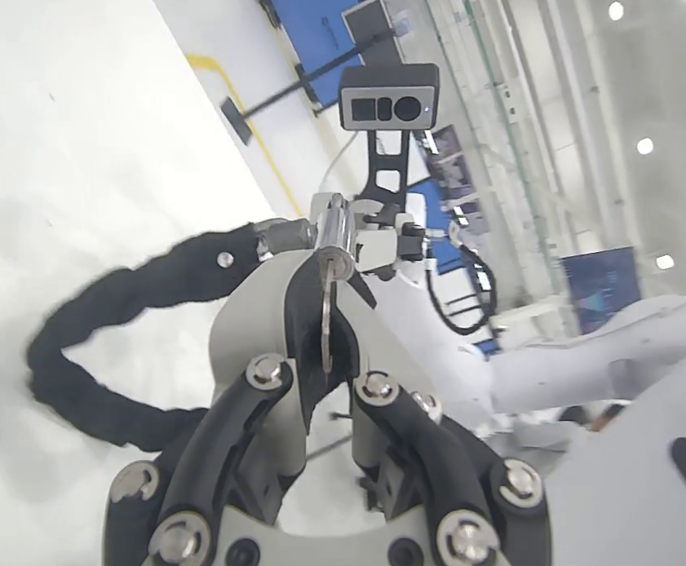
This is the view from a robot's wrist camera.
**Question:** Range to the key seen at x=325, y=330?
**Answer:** 0.4 feet

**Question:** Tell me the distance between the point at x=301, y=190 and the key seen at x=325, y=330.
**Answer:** 11.4 feet

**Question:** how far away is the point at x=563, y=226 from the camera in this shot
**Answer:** 17.0 feet

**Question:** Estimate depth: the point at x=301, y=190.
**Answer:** 11.4 feet

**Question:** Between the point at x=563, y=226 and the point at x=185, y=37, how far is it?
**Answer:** 16.0 feet

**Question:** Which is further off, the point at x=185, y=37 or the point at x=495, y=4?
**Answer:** the point at x=495, y=4

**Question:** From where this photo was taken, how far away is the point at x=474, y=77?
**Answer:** 15.3 feet

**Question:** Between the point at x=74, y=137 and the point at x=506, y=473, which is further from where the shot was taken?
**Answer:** the point at x=74, y=137

